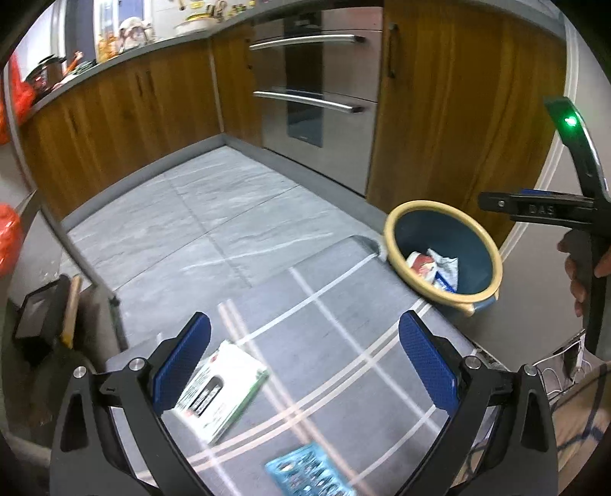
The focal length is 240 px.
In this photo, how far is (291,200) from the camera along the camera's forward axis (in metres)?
0.911

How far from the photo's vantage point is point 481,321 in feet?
1.442

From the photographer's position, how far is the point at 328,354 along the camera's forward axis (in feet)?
0.948

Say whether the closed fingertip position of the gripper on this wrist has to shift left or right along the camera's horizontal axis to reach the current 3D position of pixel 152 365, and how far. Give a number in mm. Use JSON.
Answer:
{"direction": "left", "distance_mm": 54}

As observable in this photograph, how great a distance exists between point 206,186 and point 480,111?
3.580 ft

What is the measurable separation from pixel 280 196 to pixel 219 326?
0.702m

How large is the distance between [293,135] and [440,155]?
0.570 metres

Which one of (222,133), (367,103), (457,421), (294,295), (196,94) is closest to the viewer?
(457,421)

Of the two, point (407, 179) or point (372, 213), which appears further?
point (372, 213)

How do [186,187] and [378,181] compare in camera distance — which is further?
[186,187]

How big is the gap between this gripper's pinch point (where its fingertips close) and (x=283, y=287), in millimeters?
236

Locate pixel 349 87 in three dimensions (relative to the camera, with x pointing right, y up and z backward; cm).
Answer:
(13.0, 45.2, -53.0)

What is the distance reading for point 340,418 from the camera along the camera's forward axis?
228 millimetres

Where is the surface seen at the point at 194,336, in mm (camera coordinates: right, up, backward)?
(-48, -39, -91)

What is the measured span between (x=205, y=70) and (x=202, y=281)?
3.865 ft

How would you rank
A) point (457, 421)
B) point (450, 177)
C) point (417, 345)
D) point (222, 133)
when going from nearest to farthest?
point (457, 421) < point (417, 345) < point (450, 177) < point (222, 133)

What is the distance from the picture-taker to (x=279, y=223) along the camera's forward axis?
2.704 ft

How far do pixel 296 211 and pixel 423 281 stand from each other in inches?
24.25

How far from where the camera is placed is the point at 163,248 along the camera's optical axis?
750 mm

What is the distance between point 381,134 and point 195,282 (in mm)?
679

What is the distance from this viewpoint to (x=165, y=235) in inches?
31.46

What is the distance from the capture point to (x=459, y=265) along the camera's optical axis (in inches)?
18.38

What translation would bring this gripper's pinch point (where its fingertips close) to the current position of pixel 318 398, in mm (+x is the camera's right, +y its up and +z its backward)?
(19, -149, -118)

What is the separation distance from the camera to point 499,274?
0.319 metres

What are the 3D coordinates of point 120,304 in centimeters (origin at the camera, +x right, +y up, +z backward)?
(-59.7, -17.9, -58.1)

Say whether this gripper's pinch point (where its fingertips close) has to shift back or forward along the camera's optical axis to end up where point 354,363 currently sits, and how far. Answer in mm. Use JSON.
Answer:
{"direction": "forward", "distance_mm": 147}

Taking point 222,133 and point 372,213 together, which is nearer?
point 372,213
